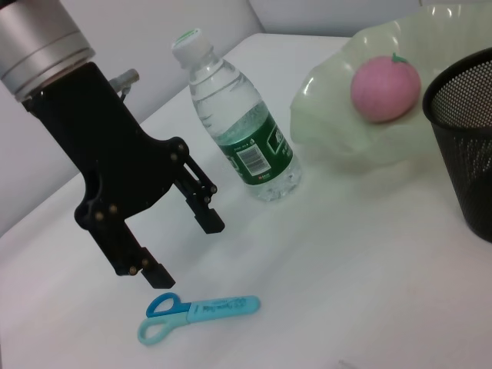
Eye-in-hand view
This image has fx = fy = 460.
Looking from the camera, should the label 'the peach is on the right of the bottle at 242,138' be rejected?

no

In the camera's view, should the gripper head left or right to get from the peach to the bottle at 242,138?

left

Someone directly behind the camera, looking where it looks, wants to face the plate at 338,131. Should they turn left or right?

right

